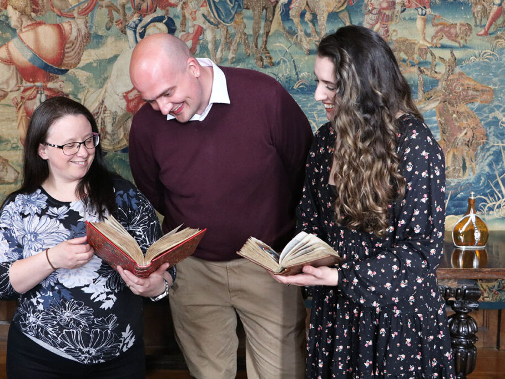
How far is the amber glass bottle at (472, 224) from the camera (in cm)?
371.9
